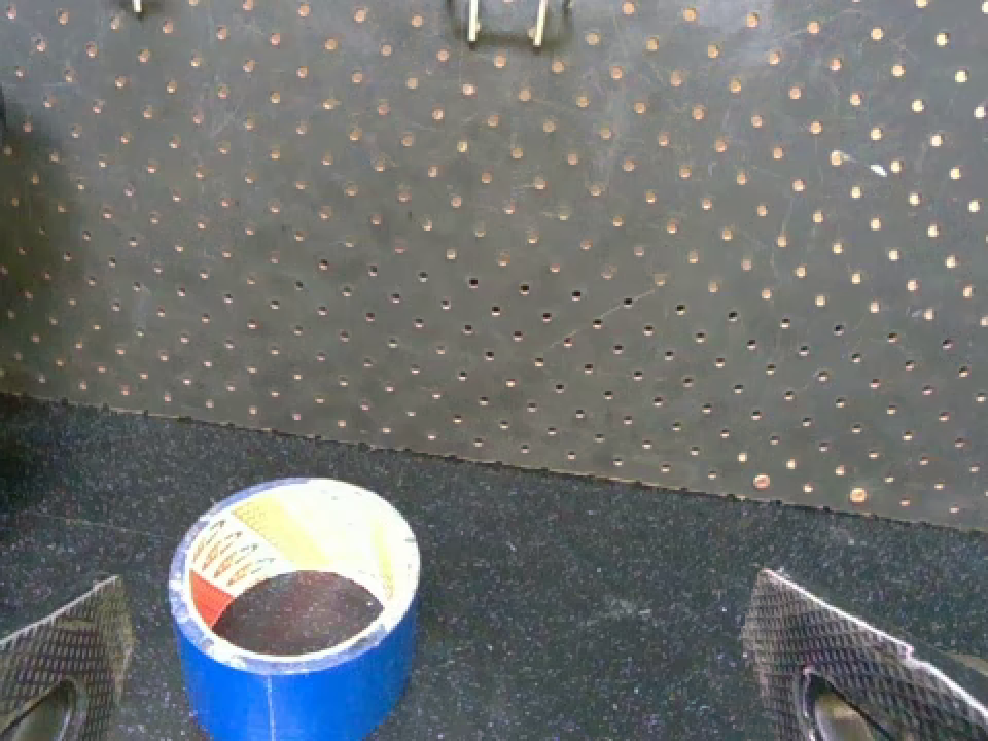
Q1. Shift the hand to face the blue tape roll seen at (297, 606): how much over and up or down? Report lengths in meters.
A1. 0.064 m left, 0.150 m down

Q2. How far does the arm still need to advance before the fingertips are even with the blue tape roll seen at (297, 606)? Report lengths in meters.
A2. about 0.133 m

